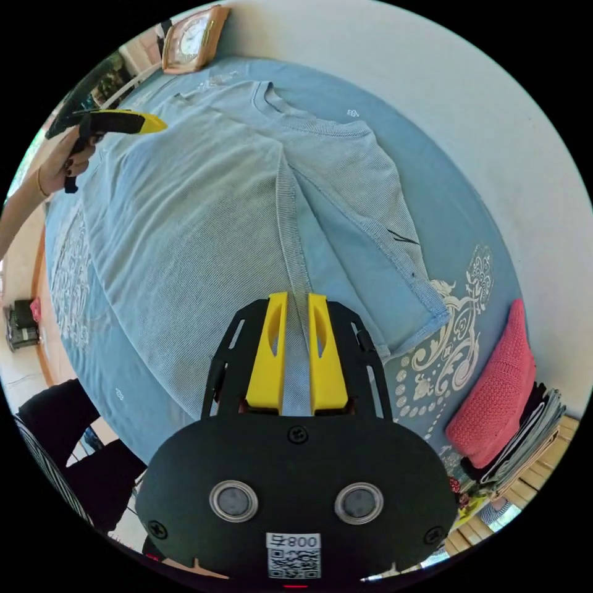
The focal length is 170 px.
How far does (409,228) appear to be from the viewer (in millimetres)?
229

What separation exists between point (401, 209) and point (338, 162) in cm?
12.5

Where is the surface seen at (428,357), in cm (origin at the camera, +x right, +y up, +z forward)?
(23.2, -10.3, 25.1)

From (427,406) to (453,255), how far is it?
30.2cm

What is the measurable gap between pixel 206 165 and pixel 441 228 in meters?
0.411

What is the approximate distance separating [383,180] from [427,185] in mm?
120

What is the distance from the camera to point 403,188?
0.229 m

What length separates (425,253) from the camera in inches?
9.41

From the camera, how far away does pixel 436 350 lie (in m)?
0.252

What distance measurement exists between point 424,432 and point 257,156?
621mm

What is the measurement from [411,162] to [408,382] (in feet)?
1.354

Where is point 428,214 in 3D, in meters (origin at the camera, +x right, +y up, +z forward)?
(0.229, 0.155, 0.235)

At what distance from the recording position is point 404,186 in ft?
0.752

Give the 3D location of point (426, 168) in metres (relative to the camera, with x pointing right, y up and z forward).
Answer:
(0.256, 0.269, 0.229)

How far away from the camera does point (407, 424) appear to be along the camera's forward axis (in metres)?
0.254

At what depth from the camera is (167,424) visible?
221mm

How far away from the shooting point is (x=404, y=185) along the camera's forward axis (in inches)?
9.02

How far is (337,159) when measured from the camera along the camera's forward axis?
217mm
